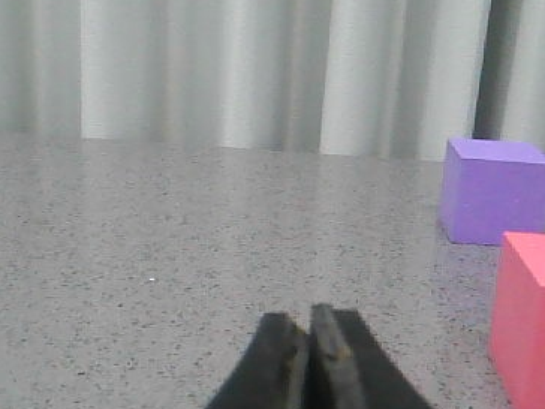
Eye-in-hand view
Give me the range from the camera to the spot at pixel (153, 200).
539 millimetres.
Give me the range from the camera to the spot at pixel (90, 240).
460 millimetres.
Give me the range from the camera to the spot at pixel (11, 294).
383 millimetres.
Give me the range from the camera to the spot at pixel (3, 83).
726 millimetres.
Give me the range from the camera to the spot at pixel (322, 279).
417 millimetres.
